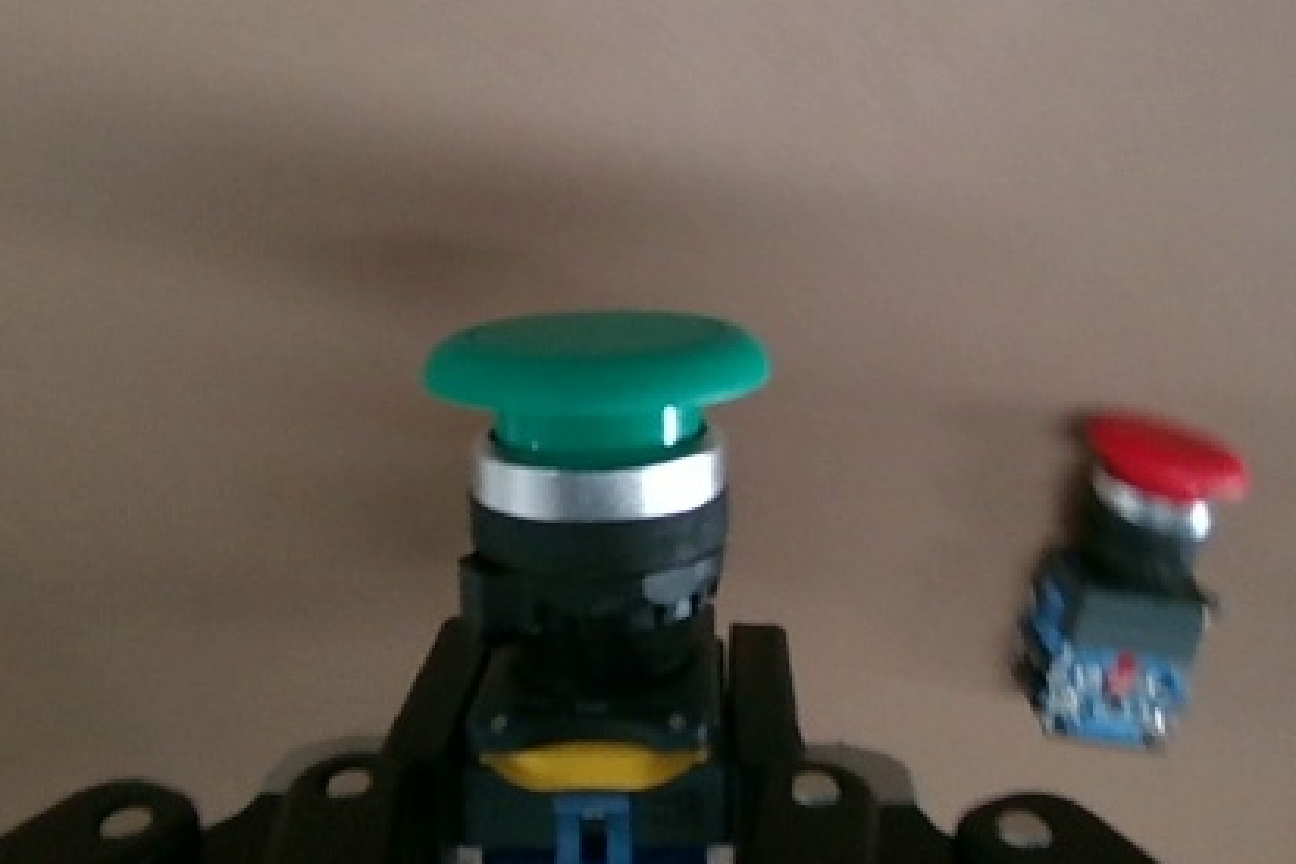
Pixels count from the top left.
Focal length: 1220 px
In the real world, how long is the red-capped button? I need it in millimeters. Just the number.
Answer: 82
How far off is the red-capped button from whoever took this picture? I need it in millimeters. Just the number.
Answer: 299
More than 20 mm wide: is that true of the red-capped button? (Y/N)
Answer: Y
